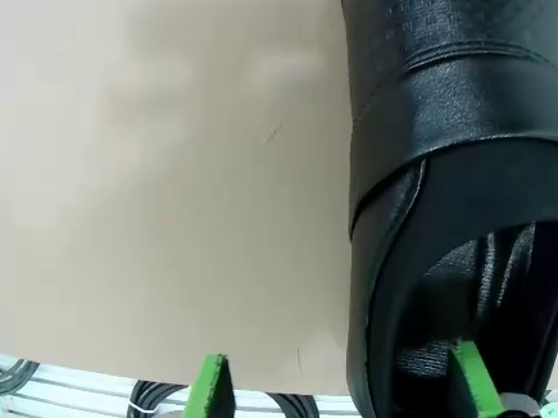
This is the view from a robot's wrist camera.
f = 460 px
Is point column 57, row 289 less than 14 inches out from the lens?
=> yes
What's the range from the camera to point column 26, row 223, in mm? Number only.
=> 193
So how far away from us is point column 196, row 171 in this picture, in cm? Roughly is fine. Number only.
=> 19
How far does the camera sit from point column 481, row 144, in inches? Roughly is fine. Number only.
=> 4
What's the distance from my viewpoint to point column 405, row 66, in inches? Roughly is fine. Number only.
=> 4
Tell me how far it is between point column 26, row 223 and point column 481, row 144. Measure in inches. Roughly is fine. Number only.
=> 7
